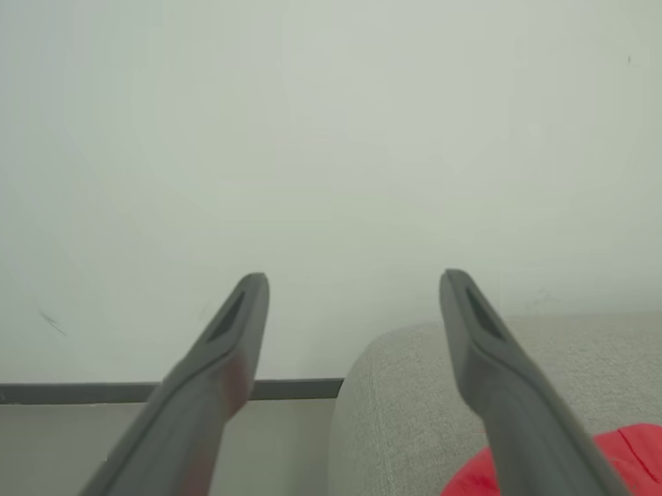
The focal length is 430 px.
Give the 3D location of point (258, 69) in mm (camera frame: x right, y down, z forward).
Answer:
(-91, -226, 594)

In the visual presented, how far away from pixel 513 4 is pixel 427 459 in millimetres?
533

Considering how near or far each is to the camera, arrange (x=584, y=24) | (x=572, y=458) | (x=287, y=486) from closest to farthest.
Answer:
(x=572, y=458) < (x=584, y=24) < (x=287, y=486)

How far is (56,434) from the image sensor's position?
2.442ft

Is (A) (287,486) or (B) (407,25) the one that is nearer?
(B) (407,25)

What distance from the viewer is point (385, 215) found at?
66.8 cm

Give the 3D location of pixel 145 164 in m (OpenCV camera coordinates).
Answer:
(-0.262, -0.118, 0.642)

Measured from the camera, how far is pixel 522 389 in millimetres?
75

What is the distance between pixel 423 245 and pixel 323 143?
217 mm

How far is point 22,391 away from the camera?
0.797 m

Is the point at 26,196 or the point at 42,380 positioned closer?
the point at 26,196

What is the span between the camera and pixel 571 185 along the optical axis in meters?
0.644

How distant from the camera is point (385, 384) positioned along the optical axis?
0.381m

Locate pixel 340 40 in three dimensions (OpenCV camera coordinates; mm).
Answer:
(14, -255, 578)

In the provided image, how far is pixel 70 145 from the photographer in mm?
633

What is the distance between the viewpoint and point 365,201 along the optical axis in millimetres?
659

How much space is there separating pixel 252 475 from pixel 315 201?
45.0 centimetres

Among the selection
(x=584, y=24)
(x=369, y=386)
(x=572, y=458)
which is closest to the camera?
(x=572, y=458)

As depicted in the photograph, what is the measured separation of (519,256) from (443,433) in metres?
0.458

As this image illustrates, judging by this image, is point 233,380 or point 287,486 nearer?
point 233,380

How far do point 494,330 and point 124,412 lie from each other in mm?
869

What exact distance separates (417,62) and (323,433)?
602 millimetres

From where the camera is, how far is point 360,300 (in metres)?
0.727
